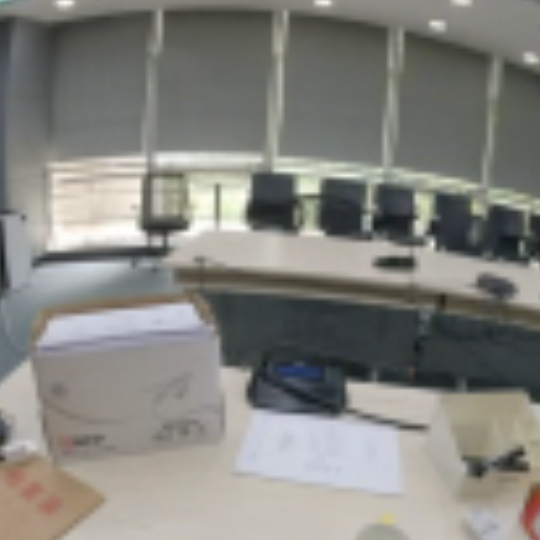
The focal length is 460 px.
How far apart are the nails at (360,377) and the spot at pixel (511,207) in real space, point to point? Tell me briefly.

This photo doesn't show any nails.

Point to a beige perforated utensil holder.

I can't find the beige perforated utensil holder in this picture.

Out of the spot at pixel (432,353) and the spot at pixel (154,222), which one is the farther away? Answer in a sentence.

Checking the spot at pixel (432,353) against the spot at pixel (154,222), the farther from the camera turns out to be the spot at pixel (154,222).

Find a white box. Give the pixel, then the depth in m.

(123,374), 0.69 m

